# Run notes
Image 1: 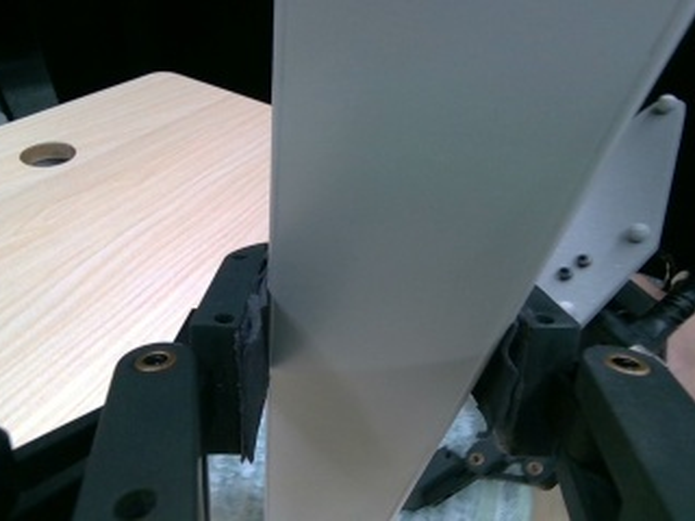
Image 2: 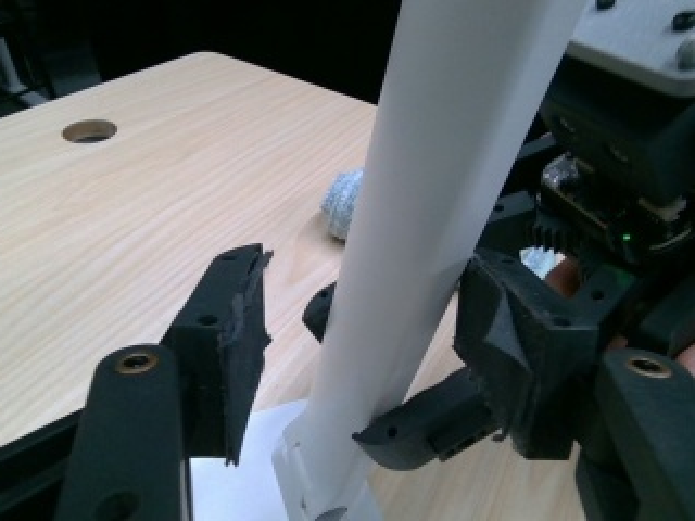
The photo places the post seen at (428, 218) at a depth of 8.8 cm.
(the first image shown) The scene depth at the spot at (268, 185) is 45.5 cm.
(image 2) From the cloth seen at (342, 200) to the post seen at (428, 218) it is 24.7 cm.
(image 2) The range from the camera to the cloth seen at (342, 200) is 33.2 cm.
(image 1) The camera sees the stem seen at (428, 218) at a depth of 7.1 cm.
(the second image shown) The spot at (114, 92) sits 50.6 cm from the camera.
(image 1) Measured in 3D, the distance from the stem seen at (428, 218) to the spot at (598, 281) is 10.7 cm.
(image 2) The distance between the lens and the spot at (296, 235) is 35.8 cm.
